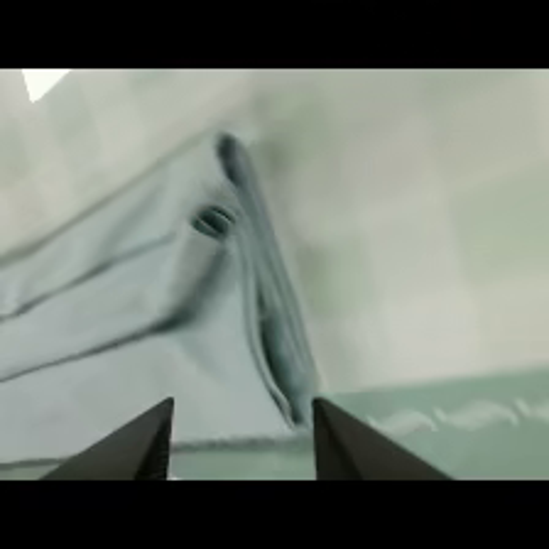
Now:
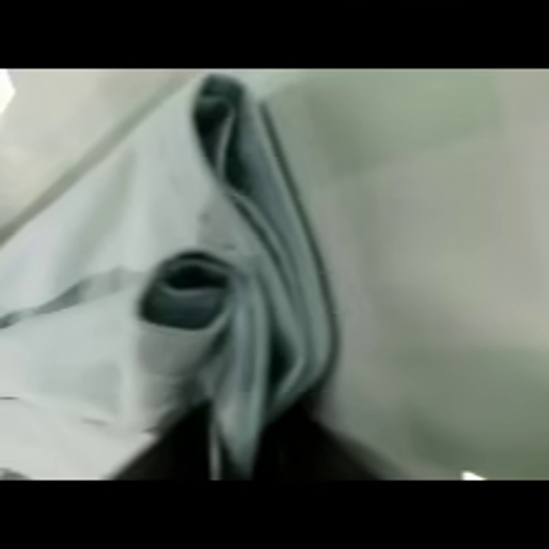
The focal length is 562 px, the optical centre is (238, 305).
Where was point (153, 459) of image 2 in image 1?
on the gripper
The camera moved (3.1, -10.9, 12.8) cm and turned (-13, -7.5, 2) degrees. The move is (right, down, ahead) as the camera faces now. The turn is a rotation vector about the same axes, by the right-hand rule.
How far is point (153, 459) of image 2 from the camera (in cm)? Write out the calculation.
In image 1: it moves with the camera, so can't triangulate
Depth by eye ≈ 14.0 cm
